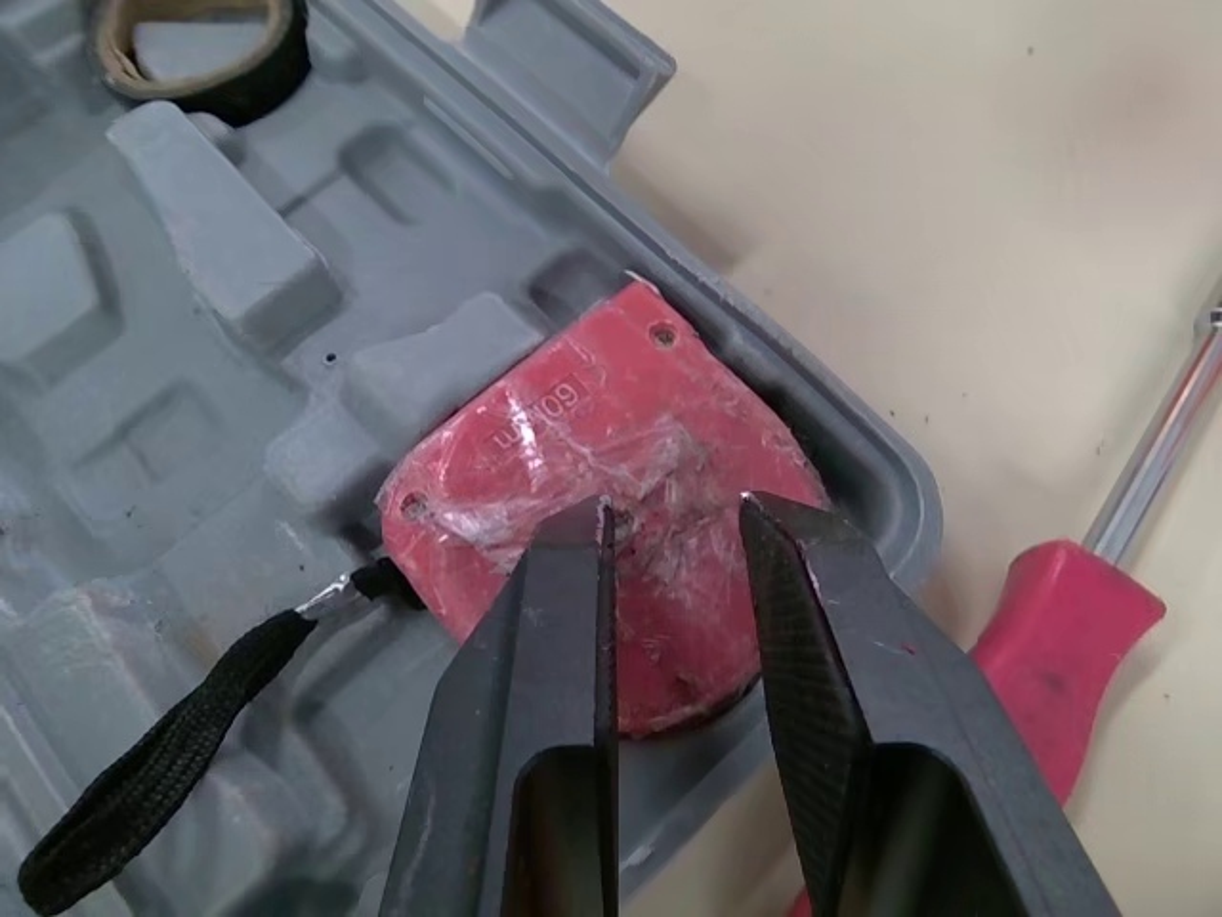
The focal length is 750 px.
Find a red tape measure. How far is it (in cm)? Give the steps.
Location: (556, 449)
Edges: (491, 384), (751, 682)
Size in pixels = sqrt((751 - 491)^2 + (682 - 384)^2) = 395 px
Actual size ≈ 5.5 cm
Distance from the camera = focal length * actual size / size in pixels = 750 * 5.5 / 395 = 10.4 cm
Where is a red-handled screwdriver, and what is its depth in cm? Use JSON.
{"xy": [1060, 633], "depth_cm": 9.7}
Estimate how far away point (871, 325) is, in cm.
12.5
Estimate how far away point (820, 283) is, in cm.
12.8
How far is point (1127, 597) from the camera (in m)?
0.10
